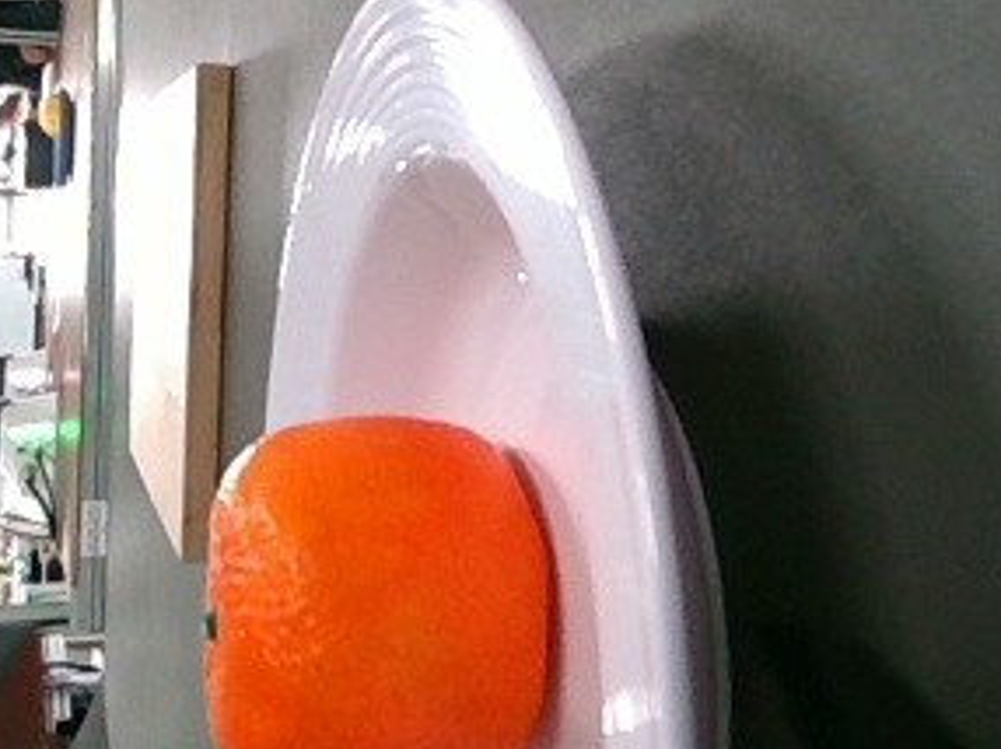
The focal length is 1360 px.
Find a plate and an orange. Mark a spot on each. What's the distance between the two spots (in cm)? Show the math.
Plate: pixel (456, 292), depth ≈ 26.6 cm
Orange: pixel (379, 624), depth ≈ 21.7 cm
Offset across the image ≈ 5.2 cm
Depth offset = 26.6 - 21.7 = 4.9 cm
Total distance = √(offset across the image² + depth offset²) = √(5.2² + 4.9²) = 7.1 cm
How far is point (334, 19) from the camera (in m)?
0.437
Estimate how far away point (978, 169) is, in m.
0.145
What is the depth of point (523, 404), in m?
0.247
